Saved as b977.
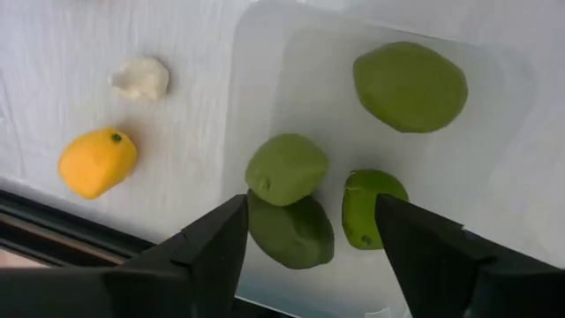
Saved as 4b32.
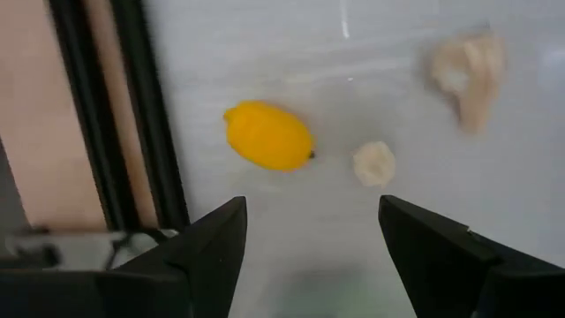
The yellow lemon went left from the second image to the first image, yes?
yes
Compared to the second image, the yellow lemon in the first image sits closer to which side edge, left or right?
left
